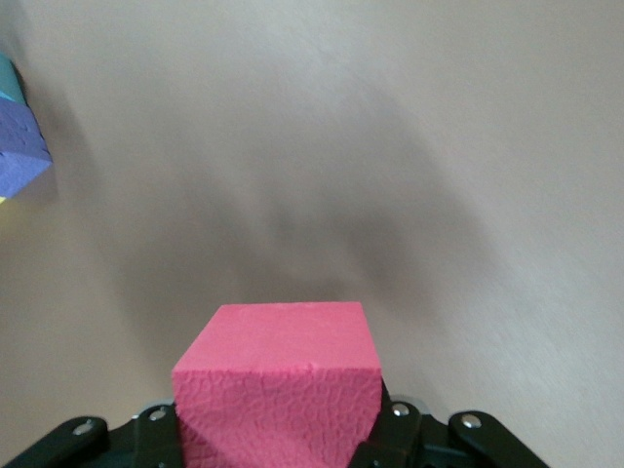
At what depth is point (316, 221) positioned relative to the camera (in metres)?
0.25

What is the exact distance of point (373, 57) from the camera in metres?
0.25

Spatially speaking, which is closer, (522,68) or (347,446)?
(347,446)

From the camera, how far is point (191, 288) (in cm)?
27.9

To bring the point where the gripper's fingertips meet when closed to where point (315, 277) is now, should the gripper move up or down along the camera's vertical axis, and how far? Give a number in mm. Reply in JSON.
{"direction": "up", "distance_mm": 32}

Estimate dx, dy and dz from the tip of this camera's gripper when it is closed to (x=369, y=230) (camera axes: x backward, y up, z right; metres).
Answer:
(-0.077, 0.063, 0.046)

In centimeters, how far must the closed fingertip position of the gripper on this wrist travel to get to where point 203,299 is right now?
13.3

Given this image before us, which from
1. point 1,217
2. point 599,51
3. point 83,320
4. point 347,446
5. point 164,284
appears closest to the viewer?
point 347,446

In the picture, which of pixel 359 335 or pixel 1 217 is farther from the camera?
pixel 1 217

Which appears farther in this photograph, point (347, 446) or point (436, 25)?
point (436, 25)

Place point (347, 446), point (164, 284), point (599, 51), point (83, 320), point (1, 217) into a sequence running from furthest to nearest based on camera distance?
point (1, 217)
point (83, 320)
point (164, 284)
point (599, 51)
point (347, 446)

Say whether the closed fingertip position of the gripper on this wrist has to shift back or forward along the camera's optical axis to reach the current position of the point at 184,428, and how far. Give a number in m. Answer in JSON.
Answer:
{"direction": "back", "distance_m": 0.054}

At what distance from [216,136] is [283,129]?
0.05m

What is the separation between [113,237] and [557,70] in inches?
12.94

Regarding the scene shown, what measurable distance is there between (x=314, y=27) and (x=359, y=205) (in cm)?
12.8

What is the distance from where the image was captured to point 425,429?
0.11 m

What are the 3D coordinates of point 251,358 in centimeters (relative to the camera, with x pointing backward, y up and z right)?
(-11.3, -3.7, -1.9)

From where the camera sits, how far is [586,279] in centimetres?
20.3

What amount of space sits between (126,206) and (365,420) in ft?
0.87

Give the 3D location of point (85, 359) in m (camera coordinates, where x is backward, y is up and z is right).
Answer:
(-0.307, -0.102, -0.188)

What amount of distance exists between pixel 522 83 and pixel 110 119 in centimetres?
30.5

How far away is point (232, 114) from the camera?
0.904 ft

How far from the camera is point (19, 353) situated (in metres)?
0.33

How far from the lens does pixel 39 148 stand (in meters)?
0.33

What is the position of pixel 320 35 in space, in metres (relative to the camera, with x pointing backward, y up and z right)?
(-0.257, 0.137, 0.004)

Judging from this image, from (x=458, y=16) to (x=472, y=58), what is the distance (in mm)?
29

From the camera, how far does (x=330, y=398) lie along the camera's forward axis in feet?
0.35
